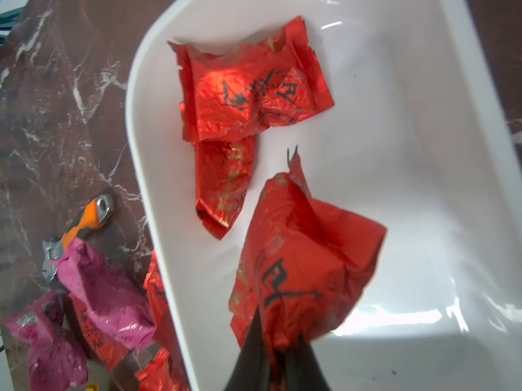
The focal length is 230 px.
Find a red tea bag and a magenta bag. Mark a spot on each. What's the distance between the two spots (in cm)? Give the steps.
Red tea bag: at (261, 86), depth ≈ 12.9 cm
Magenta bag: at (117, 306), depth ≈ 22.1 cm
Gap in the image plane ≈ 21.5 cm
Depth gap = 22.1 - 12.9 = 9.2 cm
Straight-line distance = sqrt(gap in the image plane^2 + depth gap^2) = sqrt(21.5^2 + 9.2^2) = 23.4 cm
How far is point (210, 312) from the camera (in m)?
0.15
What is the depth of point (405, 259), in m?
0.14
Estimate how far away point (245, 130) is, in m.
0.14
